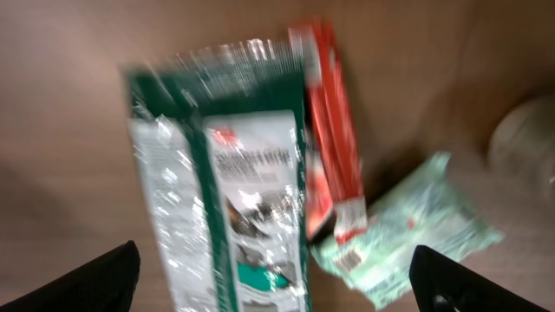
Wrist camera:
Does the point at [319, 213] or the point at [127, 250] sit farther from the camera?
the point at [319, 213]
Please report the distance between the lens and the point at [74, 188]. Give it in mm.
242 mm
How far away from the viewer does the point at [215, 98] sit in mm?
189 mm
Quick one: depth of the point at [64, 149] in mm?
232 mm
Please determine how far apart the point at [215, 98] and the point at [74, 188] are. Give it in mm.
159 mm
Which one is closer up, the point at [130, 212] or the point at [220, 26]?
the point at [220, 26]
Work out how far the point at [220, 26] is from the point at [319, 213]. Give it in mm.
152 mm
